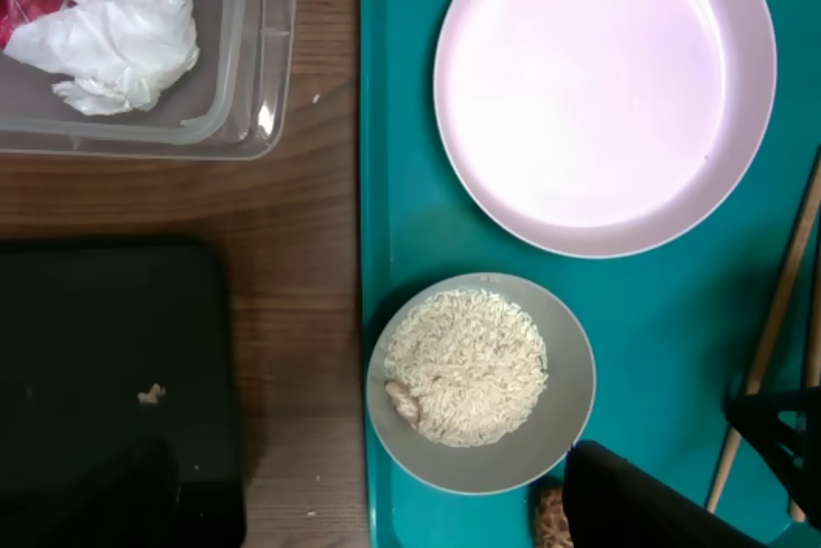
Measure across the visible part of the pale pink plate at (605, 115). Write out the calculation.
True size ≈ 18.0 cm
Edges: (439, 129), (765, 129)
Apparent size = 765 - 439 = 326 px
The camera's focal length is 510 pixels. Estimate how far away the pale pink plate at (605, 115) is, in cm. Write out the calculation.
Distance = focal length × true size / apparent size = 510 × 18.0 / 326 = 28.2 cm
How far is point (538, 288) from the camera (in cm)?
26.3
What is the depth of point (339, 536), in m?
0.322
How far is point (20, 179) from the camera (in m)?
0.283
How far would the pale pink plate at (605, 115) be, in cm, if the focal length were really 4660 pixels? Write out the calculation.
Distance = focal length × true size / apparent size = 4660 × 18.0 / 326 = 257.3 cm
